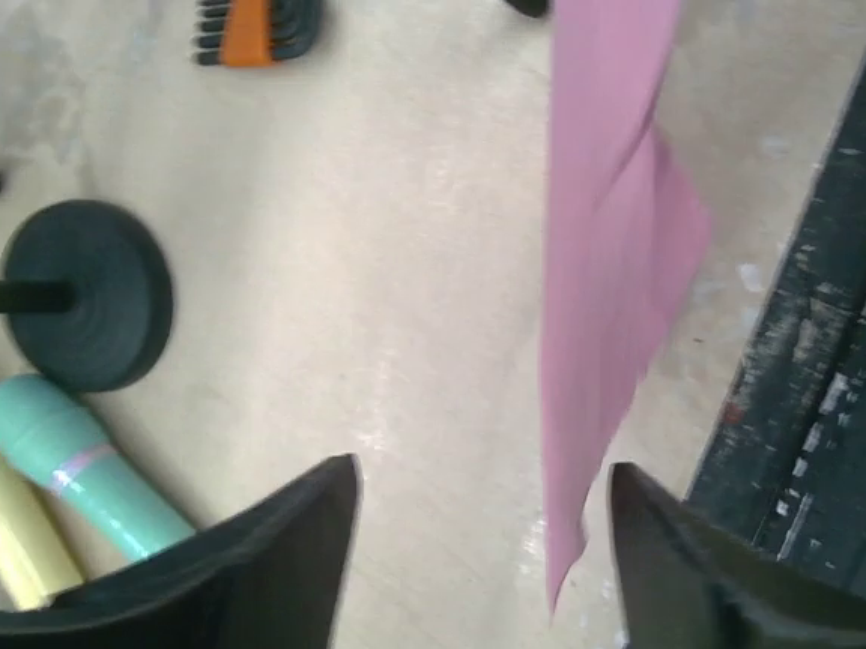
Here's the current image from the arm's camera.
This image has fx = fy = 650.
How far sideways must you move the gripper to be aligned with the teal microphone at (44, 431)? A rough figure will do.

Roughly 25 centimetres left.

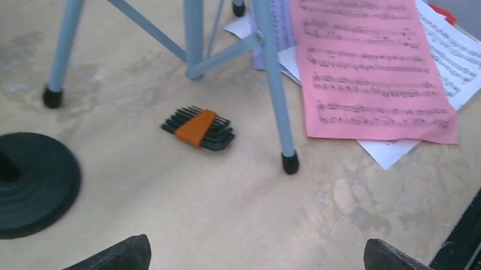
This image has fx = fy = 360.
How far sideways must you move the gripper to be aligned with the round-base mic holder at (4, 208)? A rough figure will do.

Roughly 23 centimetres left.

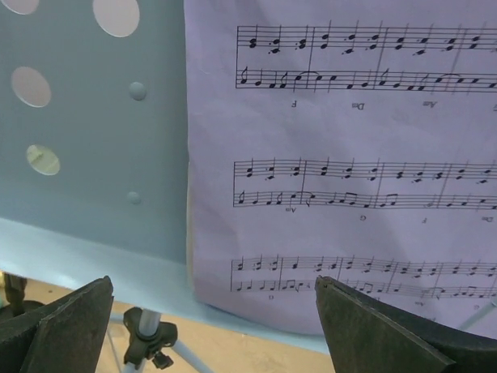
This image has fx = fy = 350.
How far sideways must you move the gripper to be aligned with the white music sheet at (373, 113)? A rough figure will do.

Roughly 6 centimetres right.

